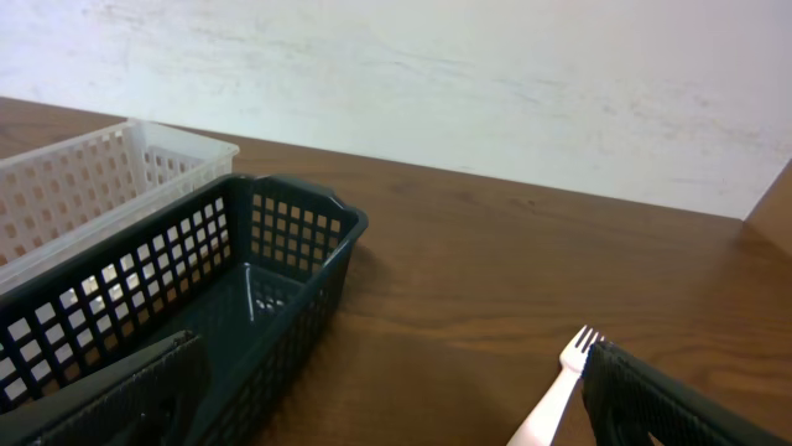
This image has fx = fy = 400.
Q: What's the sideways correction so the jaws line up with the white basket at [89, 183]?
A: Left by 0.263 m
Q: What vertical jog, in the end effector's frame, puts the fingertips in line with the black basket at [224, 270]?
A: Down by 0.110 m
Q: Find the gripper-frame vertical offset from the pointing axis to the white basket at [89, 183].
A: Down by 0.042 m
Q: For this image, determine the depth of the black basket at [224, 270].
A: 0.344 m
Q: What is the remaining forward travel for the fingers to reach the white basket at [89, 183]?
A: 0.252 m
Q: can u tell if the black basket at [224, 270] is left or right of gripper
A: Left
